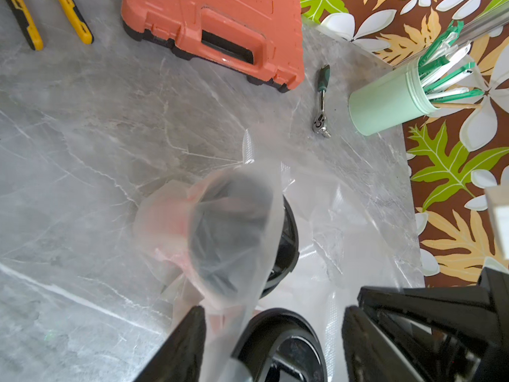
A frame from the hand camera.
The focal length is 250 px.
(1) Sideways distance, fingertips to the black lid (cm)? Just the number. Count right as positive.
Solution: 0.5
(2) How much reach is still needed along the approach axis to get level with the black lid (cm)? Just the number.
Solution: 3.9
